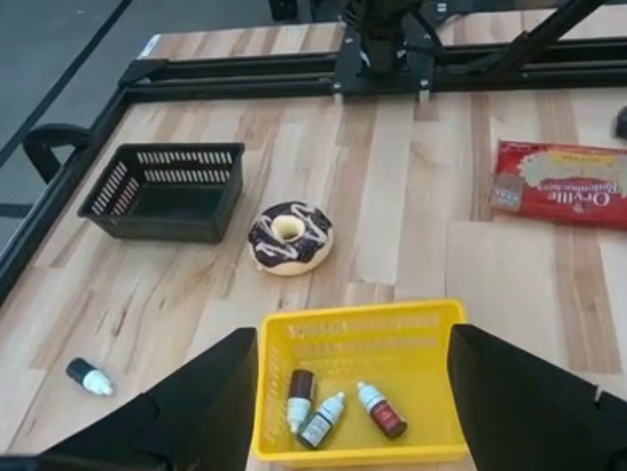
How far to the left or right of where the gripper is pointing is the yellow basket located at column 360, row 383?
Right 2.8 cm
How far is the yellow basket located at column 360, row 383 in front of your fingers, counting only the gripper's forward direction?
Around 25.8 cm
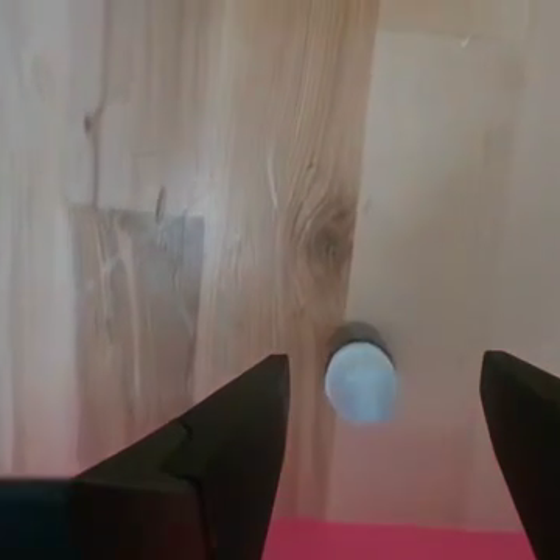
How far to the left or right of where the gripper is pointing is the pale cap located at column 358, row 374?
Left 0.7 cm
How far is the pale cap located at column 358, row 374 in front of your fingers, counting only the gripper's forward direction?
Around 0.9 cm
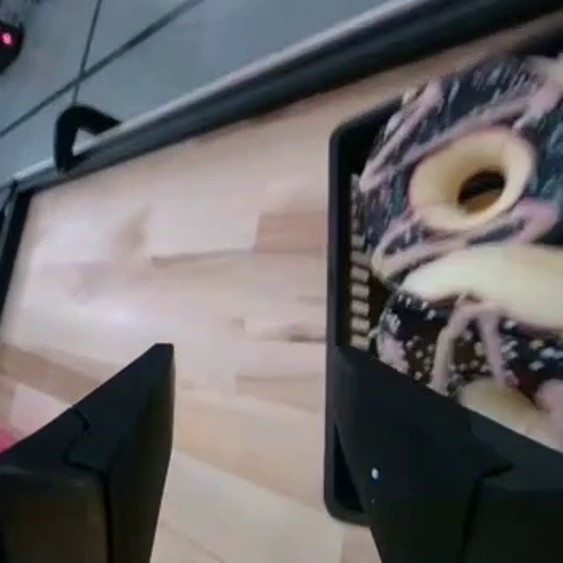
How far to the left or right of where the gripper is pointing is the doughnuts located at column 493, row 165?
Right 7.7 cm
How far is the doughnuts located at column 493, row 165 in front of your fingers, counting only the gripper's forward direction?
Around 6.3 cm
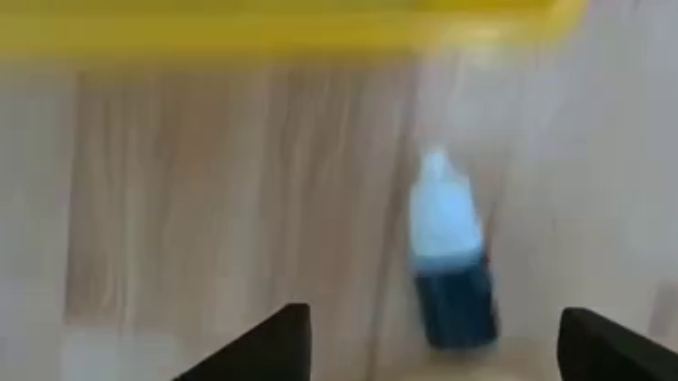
How far to the left or right of where the gripper is pointing is the small dark bottle located at column 449, row 272?
Right 0.7 cm
How far is the small dark bottle located at column 449, row 272 in front of your fingers, counting only the gripper's forward direction?
Around 4.3 cm
